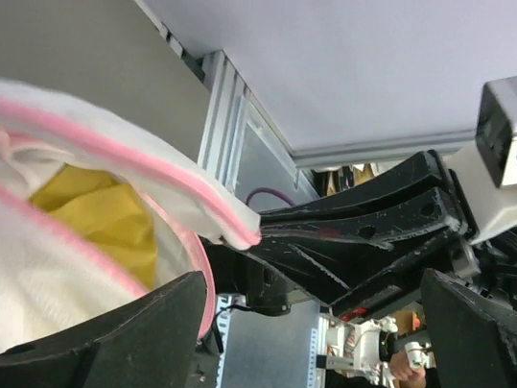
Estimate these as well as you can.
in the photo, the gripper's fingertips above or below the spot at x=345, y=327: Above.
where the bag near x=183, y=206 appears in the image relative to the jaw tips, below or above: Above.
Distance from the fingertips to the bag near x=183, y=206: 77 millimeters.
